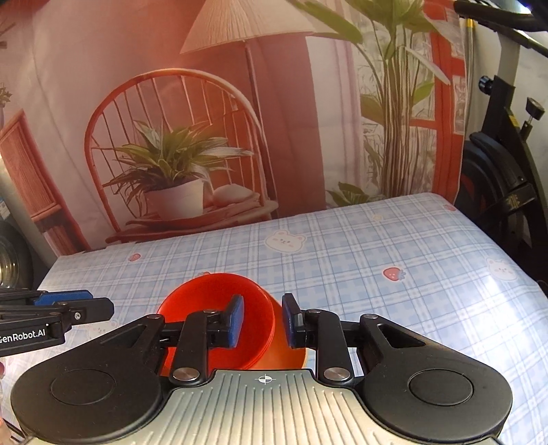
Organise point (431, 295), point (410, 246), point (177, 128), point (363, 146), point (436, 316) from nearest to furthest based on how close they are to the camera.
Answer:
point (436, 316) → point (431, 295) → point (410, 246) → point (177, 128) → point (363, 146)

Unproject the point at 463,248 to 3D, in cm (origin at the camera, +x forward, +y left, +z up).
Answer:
(30.7, -31.3, -1.4)

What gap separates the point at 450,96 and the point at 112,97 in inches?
29.05

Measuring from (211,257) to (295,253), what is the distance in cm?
13.8

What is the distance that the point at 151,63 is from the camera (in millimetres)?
367

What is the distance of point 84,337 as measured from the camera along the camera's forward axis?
12.54 inches

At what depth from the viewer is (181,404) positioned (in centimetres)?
4.6

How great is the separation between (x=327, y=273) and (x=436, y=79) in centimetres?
49.5

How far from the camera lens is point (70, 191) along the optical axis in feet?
1.708

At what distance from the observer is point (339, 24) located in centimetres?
33.4

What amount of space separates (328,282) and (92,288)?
1.406ft

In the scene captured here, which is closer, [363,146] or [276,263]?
[276,263]

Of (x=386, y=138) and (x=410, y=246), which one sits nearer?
(x=410, y=246)

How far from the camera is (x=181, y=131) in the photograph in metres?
0.462

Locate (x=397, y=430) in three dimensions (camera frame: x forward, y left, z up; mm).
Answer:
(35, -27, -38)

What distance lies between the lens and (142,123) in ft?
1.451

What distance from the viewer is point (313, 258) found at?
0.368 m

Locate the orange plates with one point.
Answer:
(287, 356)
